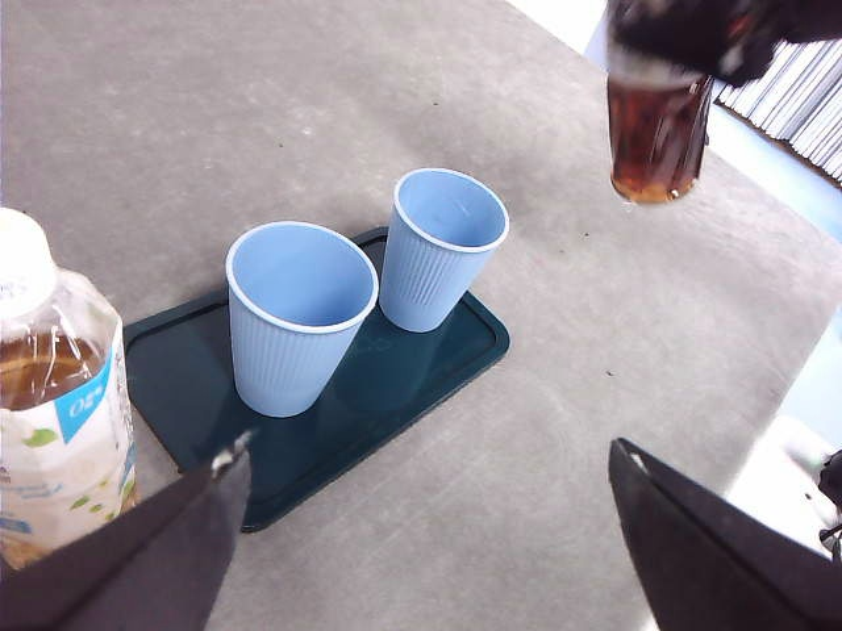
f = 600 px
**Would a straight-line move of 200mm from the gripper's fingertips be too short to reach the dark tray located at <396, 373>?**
yes

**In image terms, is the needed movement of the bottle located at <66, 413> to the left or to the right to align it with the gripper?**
right

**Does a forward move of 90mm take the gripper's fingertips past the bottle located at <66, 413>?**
yes

